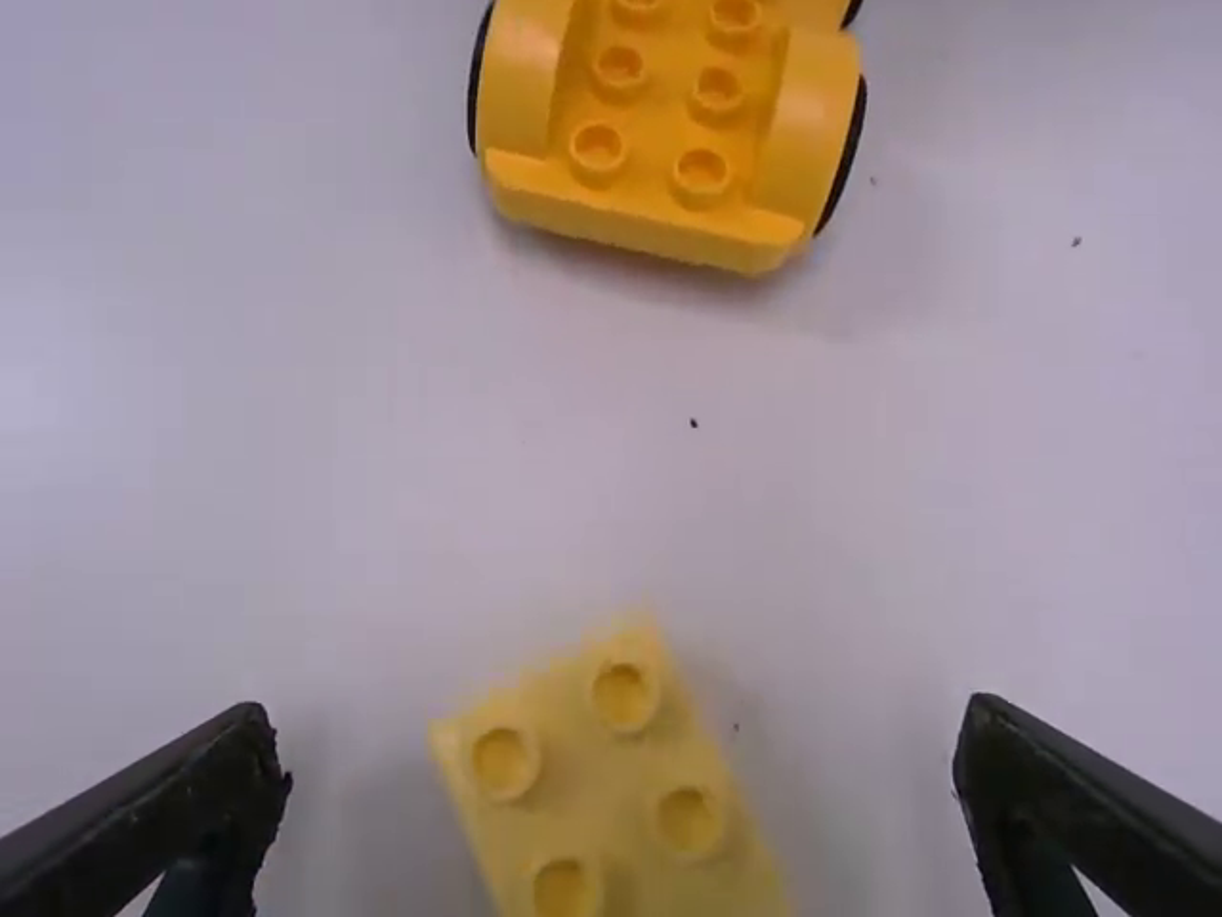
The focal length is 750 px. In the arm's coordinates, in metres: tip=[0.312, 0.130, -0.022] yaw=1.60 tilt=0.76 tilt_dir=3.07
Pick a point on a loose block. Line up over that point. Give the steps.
Loose block: at (608, 784)
Spot straight below the gripper: (618, 742)
Offset right in the image: about -0.001 m
Offset up in the image: about -0.005 m
Image right, in the arm's axes = (cos(yaw), sin(yaw)) = (cos(1.60), sin(1.60)) = (-0.029, 1.000)
Image up, in the arm's axes = (-sin(yaw), cos(yaw)) = (-1.000, -0.029)
Move = offset right * image right + offset up * image up = -0.001 * (-0.029, 1.000) + (-0.005) * (-1.000, -0.029) = (0.005, -0.001) m
New position = tip + move = (0.312, 0.130) + (0.005, -0.001) = (0.317, 0.129) m
Distance to move = sqrt(0.005^2 + (-0.001)^2) = 0.005 m
Lined up already (within 0.02 m)? 0.005 < 0.02, so yes
